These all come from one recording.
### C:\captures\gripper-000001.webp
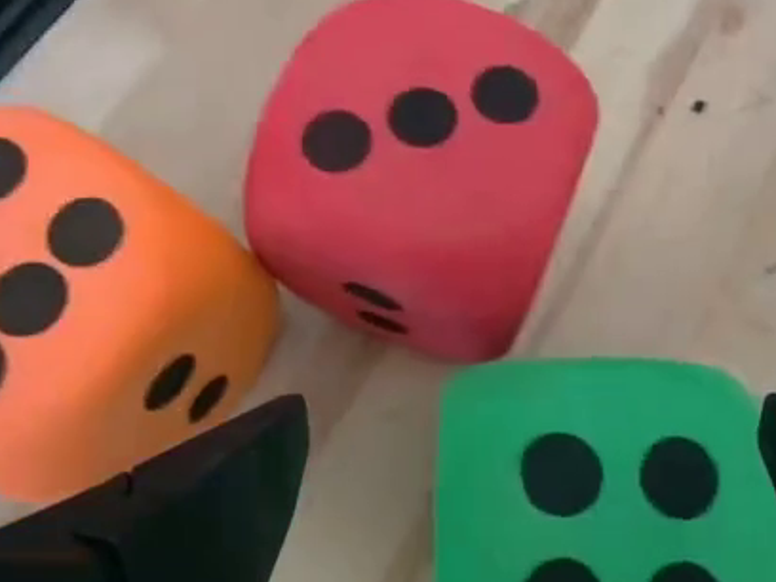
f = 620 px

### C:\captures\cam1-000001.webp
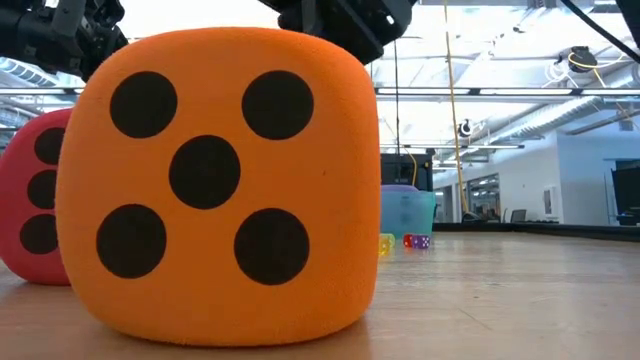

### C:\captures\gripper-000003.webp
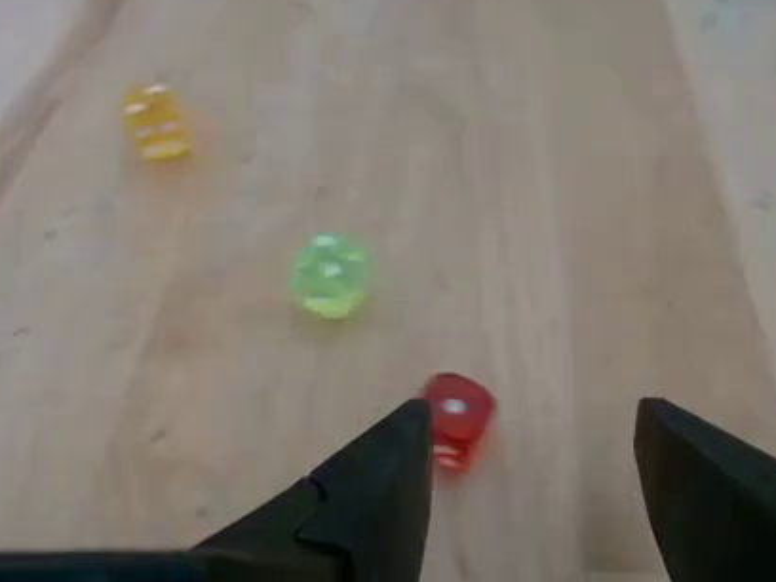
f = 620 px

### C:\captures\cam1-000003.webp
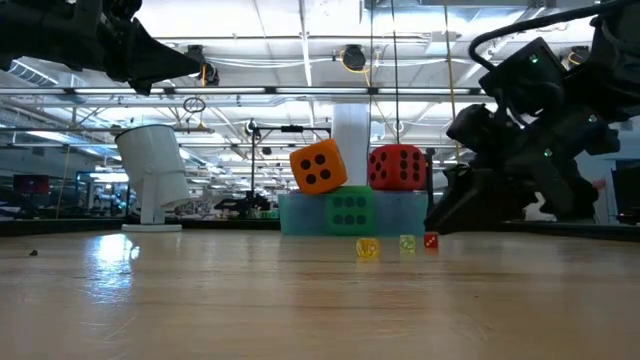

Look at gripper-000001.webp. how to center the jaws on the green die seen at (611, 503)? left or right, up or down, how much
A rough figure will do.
right by 2 cm, down by 2 cm
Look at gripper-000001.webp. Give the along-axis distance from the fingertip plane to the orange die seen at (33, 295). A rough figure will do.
around 2 cm
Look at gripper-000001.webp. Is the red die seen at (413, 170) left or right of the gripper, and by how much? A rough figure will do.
left by 2 cm
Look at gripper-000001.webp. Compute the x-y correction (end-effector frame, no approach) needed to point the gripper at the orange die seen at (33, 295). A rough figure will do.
left by 10 cm, up by 2 cm
